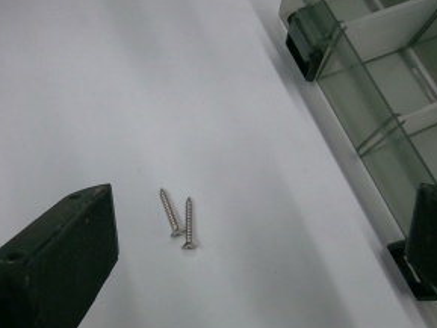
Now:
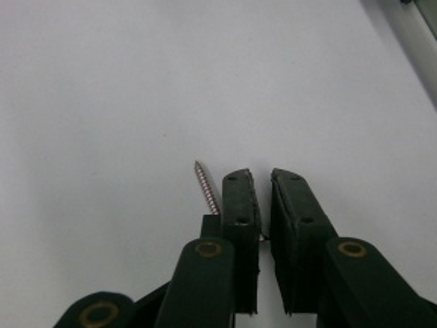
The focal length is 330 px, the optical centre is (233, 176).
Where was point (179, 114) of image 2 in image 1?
[149, 154]
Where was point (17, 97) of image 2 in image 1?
[28, 140]
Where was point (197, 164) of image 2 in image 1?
[162, 190]
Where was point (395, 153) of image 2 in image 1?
[303, 183]
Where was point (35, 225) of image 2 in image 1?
hidden
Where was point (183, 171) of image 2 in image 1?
[152, 195]
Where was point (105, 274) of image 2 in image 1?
hidden
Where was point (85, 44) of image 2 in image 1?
[81, 103]
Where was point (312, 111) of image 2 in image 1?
[245, 153]
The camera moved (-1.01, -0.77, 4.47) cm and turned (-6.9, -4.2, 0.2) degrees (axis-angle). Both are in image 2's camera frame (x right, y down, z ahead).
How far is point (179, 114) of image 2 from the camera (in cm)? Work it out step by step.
Match in image 1: (149, 154)
Lens distortion: small
Corrected for the turn = (149, 154) rotated by (6.9, 4.2, -0.2) degrees = (173, 114)
Disparity in x = 173 - 179 = -6 px, too small to triangulate
Estimated depth ~ 11.8 cm
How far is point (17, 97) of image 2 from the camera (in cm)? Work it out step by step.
Match in image 1: (28, 140)
Lens distortion: small
Corrected for the turn = (28, 140) rotated by (6.9, 4.2, -0.2) degrees = (56, 102)
Disparity in x = 56 - 17 = 39 px
Pixels from centre = 56 - 233 = -177 px
Depth = (focal length * move right - pixels from centre * move ahead) / disparity = (330 * (-1.01) - (-177) * 4.47) / 39 = (-333.3 - (-791.19)) / 39 = 457.89 / 39 = 11.7 cm
